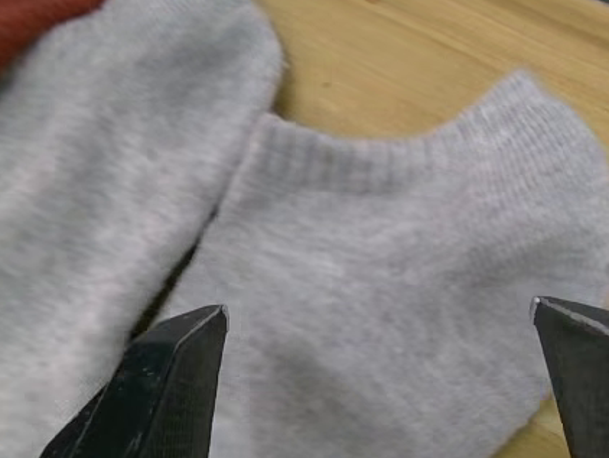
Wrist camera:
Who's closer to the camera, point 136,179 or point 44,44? Point 136,179.
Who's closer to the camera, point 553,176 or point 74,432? Point 74,432.
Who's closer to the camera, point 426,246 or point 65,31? Point 426,246.
